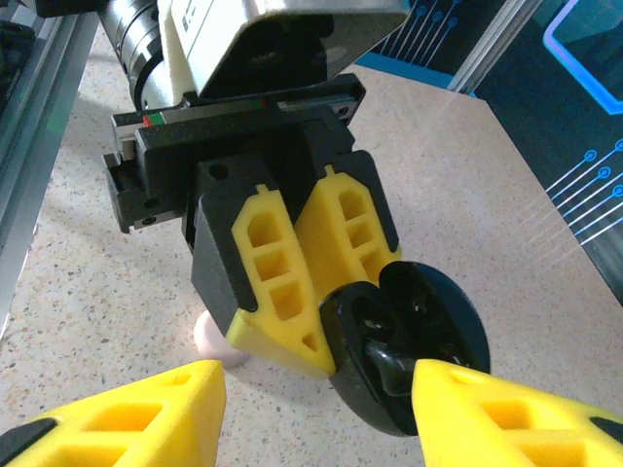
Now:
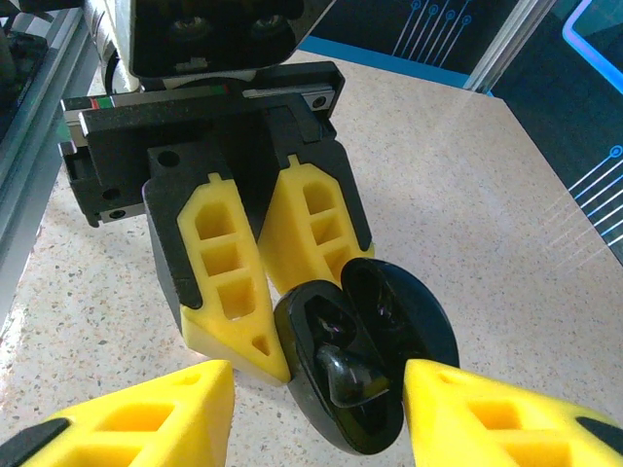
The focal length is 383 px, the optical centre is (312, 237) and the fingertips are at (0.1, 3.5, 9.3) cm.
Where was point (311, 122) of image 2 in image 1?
[344, 133]
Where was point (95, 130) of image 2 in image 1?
[153, 147]
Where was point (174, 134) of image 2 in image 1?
[215, 146]
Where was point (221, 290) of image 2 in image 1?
[273, 293]
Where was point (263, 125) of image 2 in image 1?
[300, 138]
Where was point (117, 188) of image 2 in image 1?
[158, 197]
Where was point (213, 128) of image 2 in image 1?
[253, 141]
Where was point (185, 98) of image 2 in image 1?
[229, 113]
